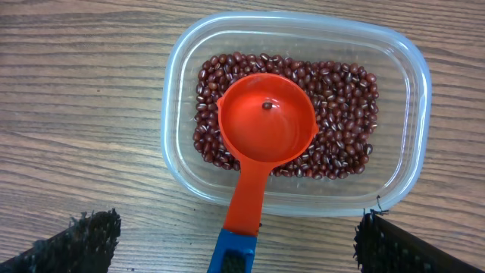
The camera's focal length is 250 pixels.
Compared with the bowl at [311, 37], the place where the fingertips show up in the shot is lower.
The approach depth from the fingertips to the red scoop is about 8.4 cm.
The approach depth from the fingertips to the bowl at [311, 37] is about 9.1 cm.
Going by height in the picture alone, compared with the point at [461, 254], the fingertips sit higher.
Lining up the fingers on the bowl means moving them 4.3 cm to the right and 6.3 cm up.
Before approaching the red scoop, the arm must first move 1.9 cm to the right and 0.0 cm up.
